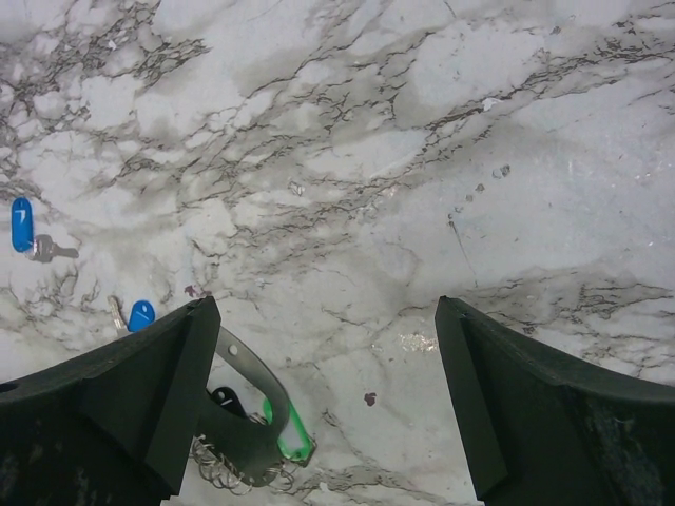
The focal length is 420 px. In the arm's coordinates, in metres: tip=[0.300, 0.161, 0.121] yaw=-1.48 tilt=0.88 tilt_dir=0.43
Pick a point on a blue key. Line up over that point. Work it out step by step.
Blue key: at (22, 210)
Going straight down, the gripper lands at: (398, 279)
Error right in the picture ~ -0.338 m
Error up in the picture ~ 0.055 m
Picture right, in the arm's axes = (cos(yaw), sin(yaw)) = (cos(-1.48), sin(-1.48)) = (0.091, -0.996)
Picture up, in the arm's axes = (-sin(yaw), cos(yaw)) = (0.996, 0.091)
Move = error right * picture right + error up * picture up = -0.338 * (0.091, -0.996) + 0.055 * (0.996, 0.091) = (0.024, 0.342) m
Goal = tip + move = (0.300, 0.161) + (0.024, 0.342) = (0.324, 0.503) m
Distance to move = sqrt(0.024**2 + 0.342**2) = 0.343 m
Lined up before moving (within 0.02 m)? 0.343 >= 0.02, so no
